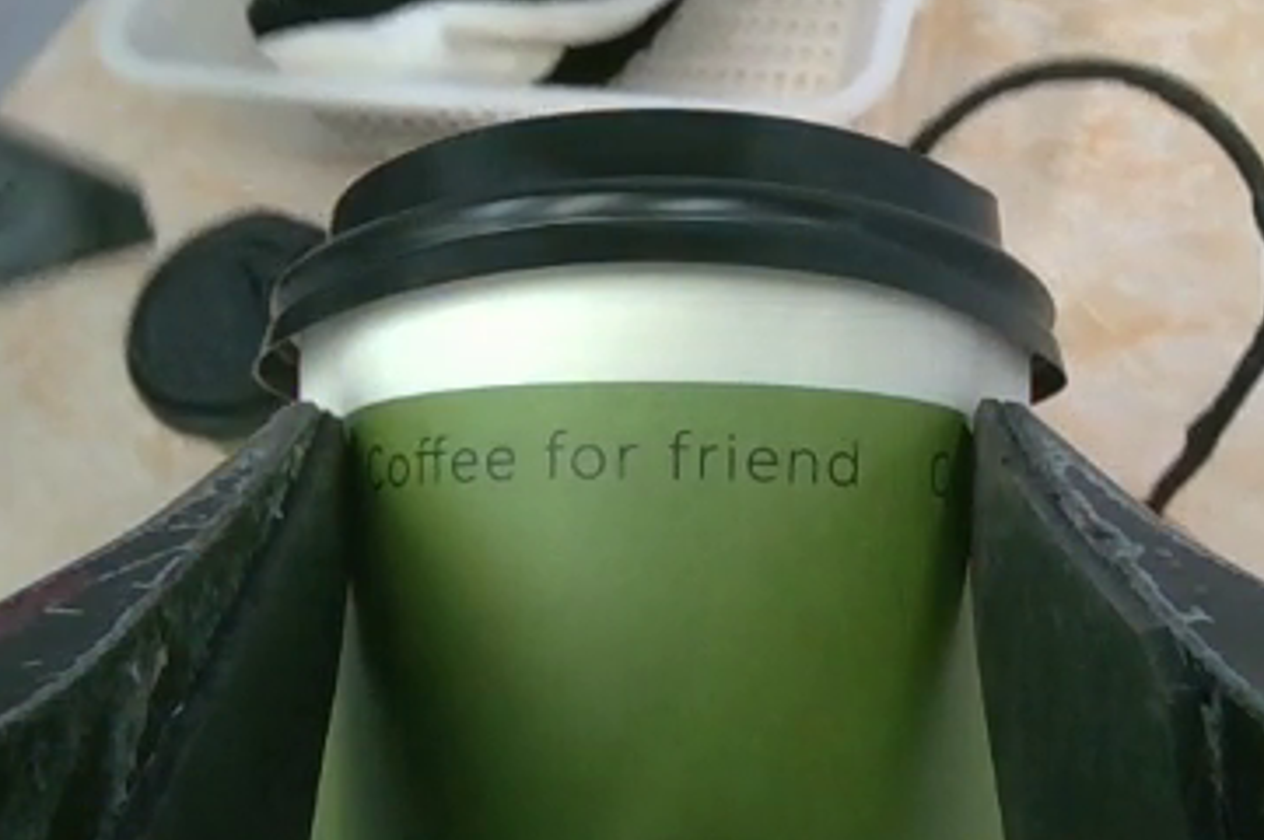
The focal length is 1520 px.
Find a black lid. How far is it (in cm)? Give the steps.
Location: (747, 190)
Endpoints: (317, 251), (1007, 254)
Apparent size = sqrt((1007 - 317)**2 + (254 - 251)**2) = 690 px
Actual size ~ 6.3 cm
Distance = focal length * actual size / apparent size = 1520 * 6.3 / 690 = 13.9 cm
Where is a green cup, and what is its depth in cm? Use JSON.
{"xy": [653, 323], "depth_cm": 12.4}
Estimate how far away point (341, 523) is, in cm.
13.2
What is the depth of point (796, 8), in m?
0.728
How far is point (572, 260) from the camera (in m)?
0.125
